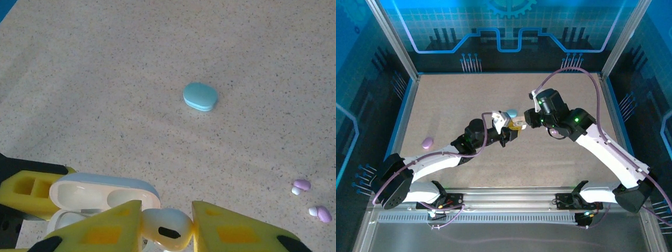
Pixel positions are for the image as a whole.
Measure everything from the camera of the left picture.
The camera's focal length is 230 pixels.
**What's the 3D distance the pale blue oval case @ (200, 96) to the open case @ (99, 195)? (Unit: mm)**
My estimate is 293 millimetres.

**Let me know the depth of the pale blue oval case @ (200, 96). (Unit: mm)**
It's about 384 millimetres away.

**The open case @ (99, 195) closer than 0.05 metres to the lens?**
no

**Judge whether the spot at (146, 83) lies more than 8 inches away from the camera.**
yes

